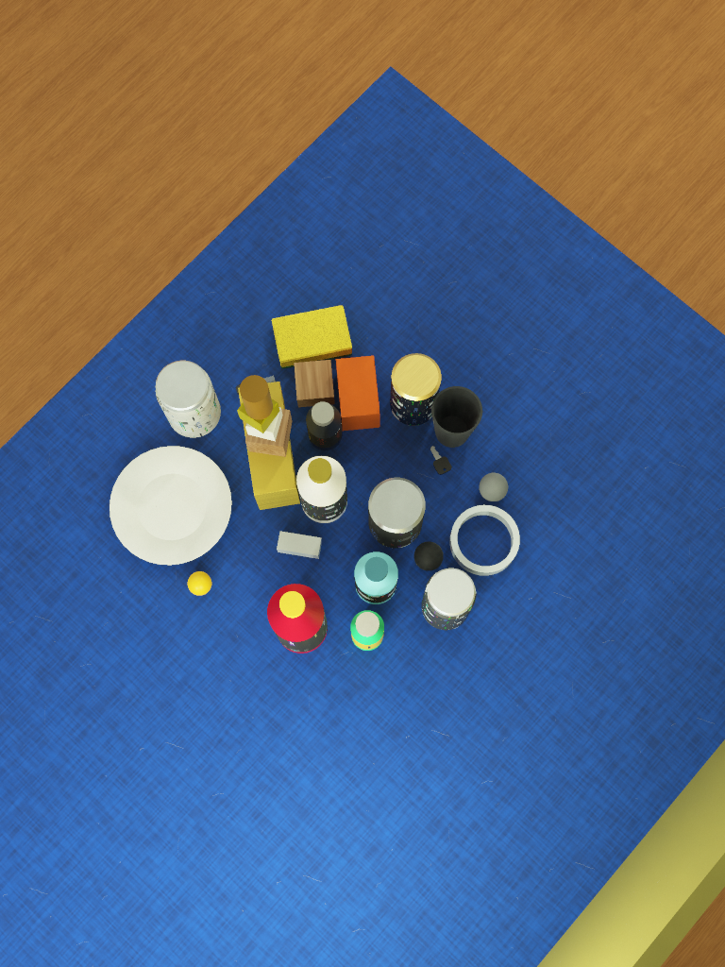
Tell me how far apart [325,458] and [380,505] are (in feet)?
0.310

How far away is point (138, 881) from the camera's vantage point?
5.201 ft

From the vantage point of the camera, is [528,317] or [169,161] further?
[169,161]

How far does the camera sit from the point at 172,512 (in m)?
1.699

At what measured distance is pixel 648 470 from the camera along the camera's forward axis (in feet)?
5.625

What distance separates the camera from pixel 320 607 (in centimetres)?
151.1

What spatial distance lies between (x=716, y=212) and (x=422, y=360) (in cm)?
118.6

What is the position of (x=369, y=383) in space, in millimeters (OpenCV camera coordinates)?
(10, -136, 1679)

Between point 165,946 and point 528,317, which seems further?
point 528,317

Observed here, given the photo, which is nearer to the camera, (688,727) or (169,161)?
(688,727)

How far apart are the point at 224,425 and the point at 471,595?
1.455 feet

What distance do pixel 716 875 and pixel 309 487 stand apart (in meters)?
0.667

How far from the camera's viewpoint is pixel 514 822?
1601 millimetres

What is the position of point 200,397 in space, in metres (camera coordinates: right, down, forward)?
(-0.212, -0.113, 1.612)

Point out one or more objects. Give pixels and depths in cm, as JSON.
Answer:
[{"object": "jar", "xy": [188, 398], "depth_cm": 161.1}, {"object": "cylinder", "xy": [256, 397], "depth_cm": 144.9}]

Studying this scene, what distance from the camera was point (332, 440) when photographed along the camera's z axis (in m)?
1.685

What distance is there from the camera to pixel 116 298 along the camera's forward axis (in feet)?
8.194

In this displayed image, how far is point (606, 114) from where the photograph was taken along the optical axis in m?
2.593
